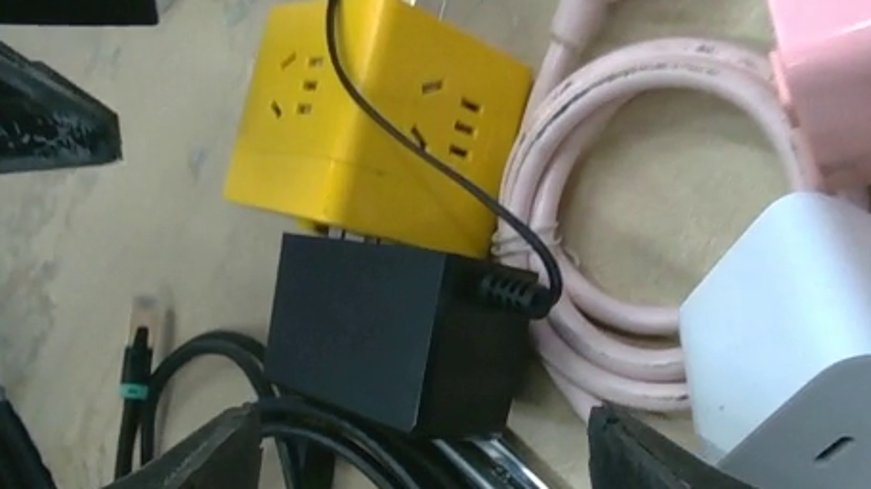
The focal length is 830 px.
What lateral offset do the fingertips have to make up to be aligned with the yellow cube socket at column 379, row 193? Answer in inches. Centering the tool tip on the yellow cube socket at column 379, row 193 calls for a sideways translation of 0.5 inches left.
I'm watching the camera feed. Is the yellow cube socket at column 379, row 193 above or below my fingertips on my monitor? In the camera image, the yellow cube socket at column 379, row 193 is above the fingertips.
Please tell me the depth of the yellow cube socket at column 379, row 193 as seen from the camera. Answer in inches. The depth of the yellow cube socket at column 379, row 193 is 8.1 inches.
